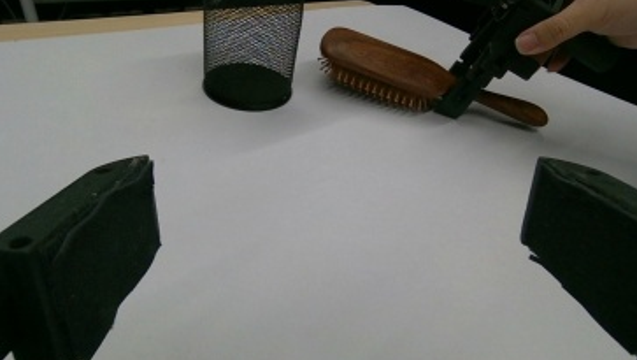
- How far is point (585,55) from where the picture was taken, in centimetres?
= 33.2
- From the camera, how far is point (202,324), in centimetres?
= 18.2
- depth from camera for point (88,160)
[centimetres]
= 25.1
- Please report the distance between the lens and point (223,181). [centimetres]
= 25.9
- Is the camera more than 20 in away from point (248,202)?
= Nope
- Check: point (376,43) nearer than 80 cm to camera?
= Yep
